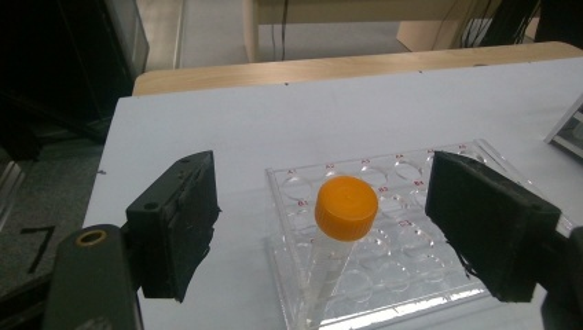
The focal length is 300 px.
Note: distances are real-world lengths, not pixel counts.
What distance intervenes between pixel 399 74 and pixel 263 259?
1.090 ft

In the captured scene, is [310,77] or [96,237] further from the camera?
[310,77]

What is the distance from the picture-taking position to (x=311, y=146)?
30.3cm

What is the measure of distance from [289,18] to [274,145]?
1347 millimetres

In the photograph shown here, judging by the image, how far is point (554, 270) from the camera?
0.063 m

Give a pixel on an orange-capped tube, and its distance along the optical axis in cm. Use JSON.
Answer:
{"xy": [347, 208], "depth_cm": 9.8}

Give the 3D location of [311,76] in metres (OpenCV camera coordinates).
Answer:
(0.030, -0.133, 0.447)

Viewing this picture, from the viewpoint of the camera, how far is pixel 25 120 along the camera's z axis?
3.840 ft

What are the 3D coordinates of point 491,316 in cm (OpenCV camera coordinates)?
(13.1, 9.9, 19.3)

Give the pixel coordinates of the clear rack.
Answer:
(385,274)

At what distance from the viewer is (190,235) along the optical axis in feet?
0.248

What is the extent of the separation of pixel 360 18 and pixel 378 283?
1.632 meters

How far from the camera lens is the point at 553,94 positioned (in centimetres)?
40.4

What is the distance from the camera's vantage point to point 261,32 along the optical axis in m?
1.628

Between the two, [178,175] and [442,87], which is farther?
[442,87]

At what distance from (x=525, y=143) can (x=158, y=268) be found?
388mm

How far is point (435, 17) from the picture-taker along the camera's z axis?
5.155 feet

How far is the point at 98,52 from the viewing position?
1.152 m

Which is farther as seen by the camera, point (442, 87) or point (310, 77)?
point (310, 77)
